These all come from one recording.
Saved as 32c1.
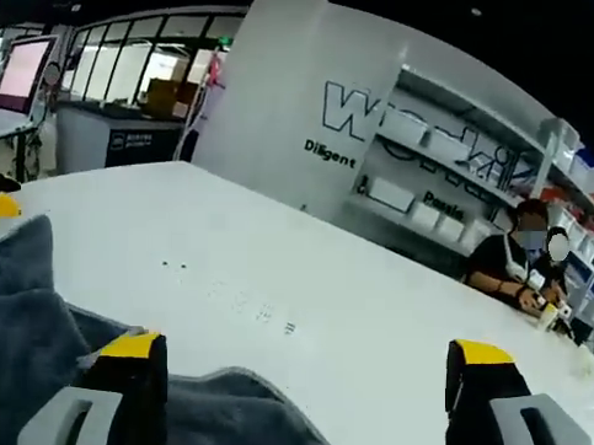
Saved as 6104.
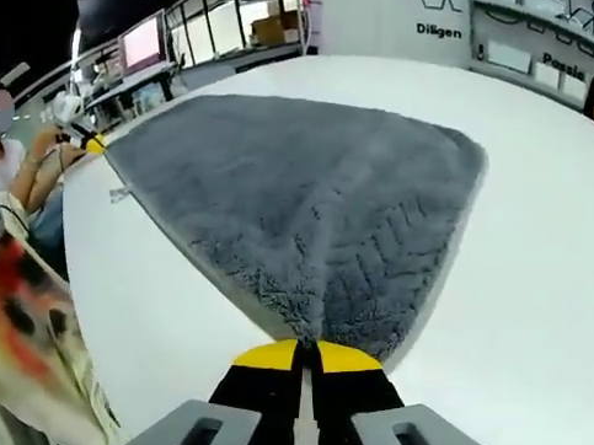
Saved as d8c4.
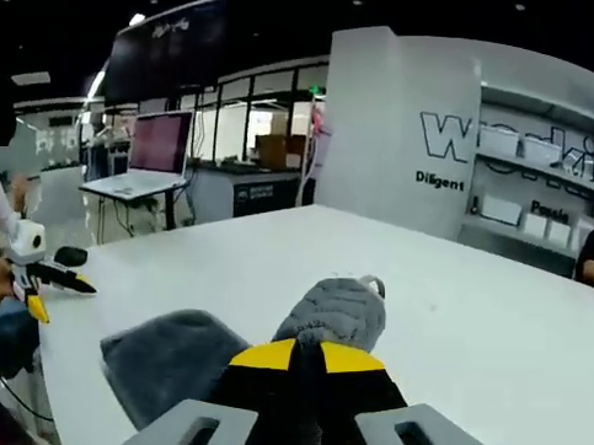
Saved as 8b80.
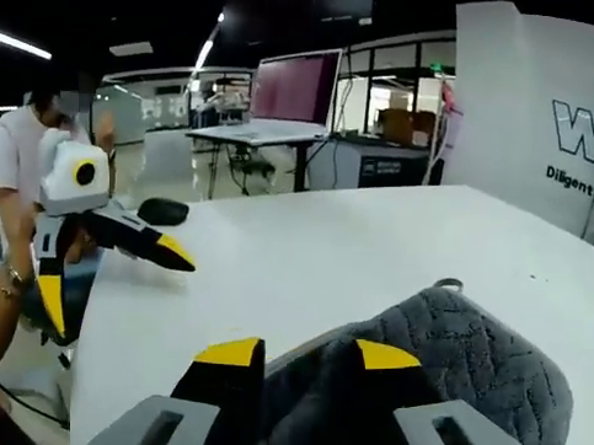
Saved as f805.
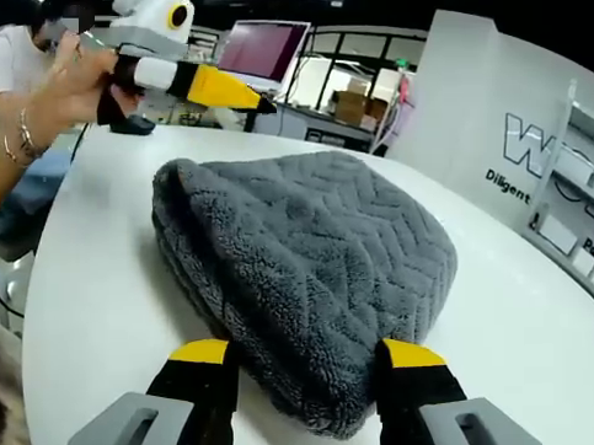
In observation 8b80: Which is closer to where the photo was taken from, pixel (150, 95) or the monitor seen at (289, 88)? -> The monitor seen at (289, 88)
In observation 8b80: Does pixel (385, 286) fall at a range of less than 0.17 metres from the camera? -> No
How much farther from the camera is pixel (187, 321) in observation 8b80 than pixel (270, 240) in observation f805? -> 0.10 metres
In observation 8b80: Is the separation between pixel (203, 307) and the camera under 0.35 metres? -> Yes
